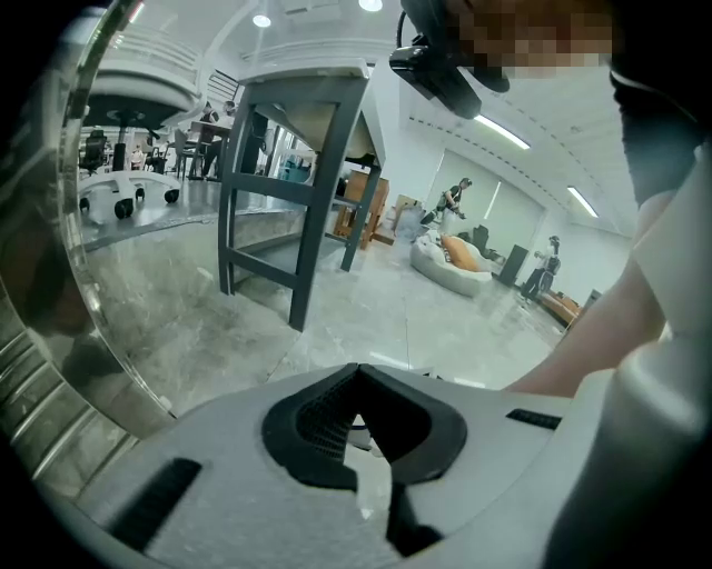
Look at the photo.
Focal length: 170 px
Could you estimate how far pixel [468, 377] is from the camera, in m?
Approximately 0.561m

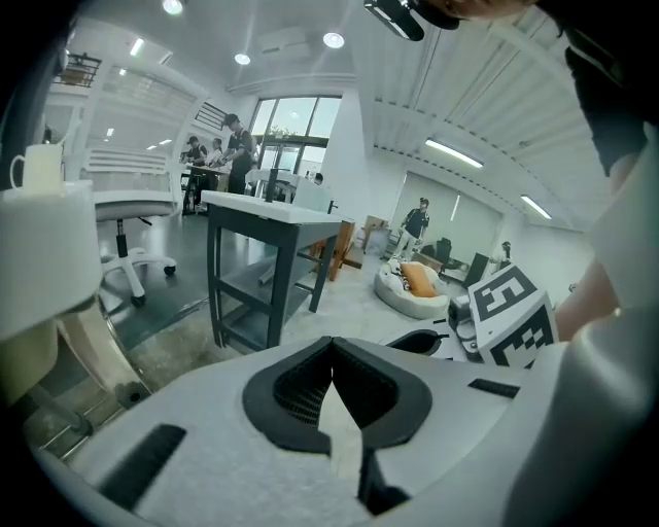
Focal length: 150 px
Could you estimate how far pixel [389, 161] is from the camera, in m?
Approximately 3.816m

